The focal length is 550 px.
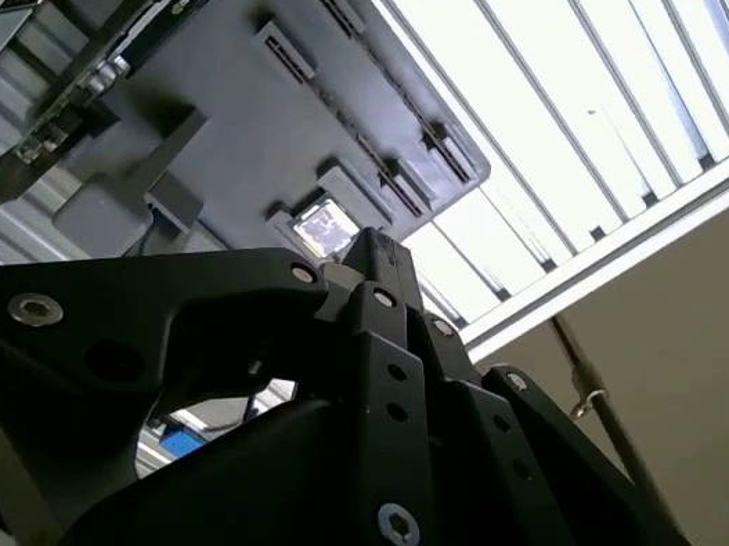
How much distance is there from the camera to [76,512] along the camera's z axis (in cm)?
6.0

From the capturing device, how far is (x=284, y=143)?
0.340m

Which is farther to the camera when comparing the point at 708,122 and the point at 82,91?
the point at 708,122

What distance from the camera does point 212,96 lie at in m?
0.323

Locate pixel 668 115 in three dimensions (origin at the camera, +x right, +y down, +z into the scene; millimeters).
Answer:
(190, -99, 343)

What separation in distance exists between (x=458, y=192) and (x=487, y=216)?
0.032 m

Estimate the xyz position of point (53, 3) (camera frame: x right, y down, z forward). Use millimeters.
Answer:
(-174, -151, 302)

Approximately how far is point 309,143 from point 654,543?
0.295 meters

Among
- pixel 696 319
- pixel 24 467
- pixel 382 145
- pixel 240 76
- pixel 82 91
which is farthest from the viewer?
pixel 696 319

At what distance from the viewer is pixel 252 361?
0.107 m

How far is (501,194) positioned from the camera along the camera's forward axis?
0.368 meters

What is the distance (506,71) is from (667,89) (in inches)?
3.96

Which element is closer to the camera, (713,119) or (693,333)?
(713,119)

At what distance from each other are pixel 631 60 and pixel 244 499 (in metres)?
0.348

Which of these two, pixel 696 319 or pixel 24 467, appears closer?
pixel 24 467

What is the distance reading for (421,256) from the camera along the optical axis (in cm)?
39.2

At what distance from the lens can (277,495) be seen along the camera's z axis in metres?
0.067

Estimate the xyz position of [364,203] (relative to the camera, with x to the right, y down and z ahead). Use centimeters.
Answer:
(0.0, -4.4, 35.2)

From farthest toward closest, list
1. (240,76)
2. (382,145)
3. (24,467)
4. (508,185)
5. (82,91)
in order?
(508,185), (382,145), (240,76), (82,91), (24,467)

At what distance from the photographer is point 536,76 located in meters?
0.328

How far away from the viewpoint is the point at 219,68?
31.5 centimetres

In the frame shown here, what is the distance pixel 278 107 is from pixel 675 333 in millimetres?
1036

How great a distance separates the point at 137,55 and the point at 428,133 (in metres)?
0.169
